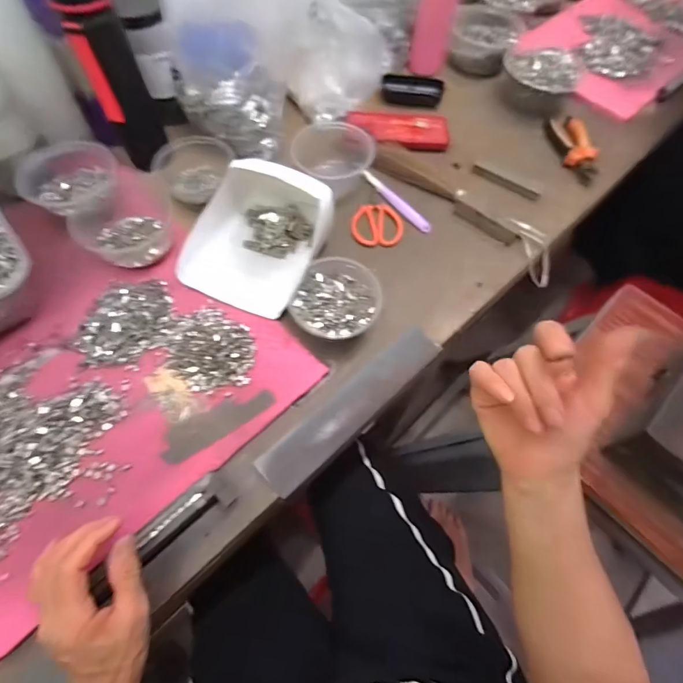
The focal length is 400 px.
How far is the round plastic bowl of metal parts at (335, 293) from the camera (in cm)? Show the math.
Opposite edges: (288, 304), (382, 304)
Physical span across the view ≈ 11.1 cm
Span in the image = 382 − 288 = 94 px
Depth = focal length × physical span ÷ span in the image = 400 × 11.1 ÷ 94 = 47.2 cm
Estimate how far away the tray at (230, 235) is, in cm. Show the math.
Opposite edges: (294, 169), (217, 301)
Physical span across the view ≈ 19.1 cm
Span in the image = √((294 − 217)² + (301 − 169)²) = 153 px
Depth = focal length × physical span ÷ span in the image = 400 × 19.1 ÷ 153 = 49.9 cm
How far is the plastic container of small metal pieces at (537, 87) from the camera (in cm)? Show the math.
Opposite edges: (503, 70), (581, 70)
Physical span across the view ≈ 13.3 cm
Span in the image = 581 − 503 = 78 px
Depth = focal length × physical span ÷ span in the image = 400 × 13.3 ÷ 78 = 68.2 cm
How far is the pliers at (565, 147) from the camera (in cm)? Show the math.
Opposite edges: (552, 117), (590, 185)
Physical span across the view ≈ 12.5 cm
Span in the image = √((590 − 552)² + (185 − 117)²) = 78 px
Depth = focal length × physical span ÷ span in the image = 400 × 12.5 ÷ 78 = 64.1 cm
